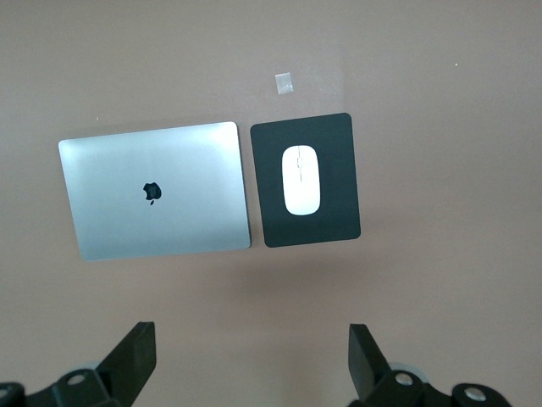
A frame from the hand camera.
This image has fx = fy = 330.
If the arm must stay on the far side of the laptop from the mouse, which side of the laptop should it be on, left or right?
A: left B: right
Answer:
A: left
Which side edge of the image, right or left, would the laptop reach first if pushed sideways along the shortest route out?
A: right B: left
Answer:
B: left
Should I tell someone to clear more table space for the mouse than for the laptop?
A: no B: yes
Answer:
A: no
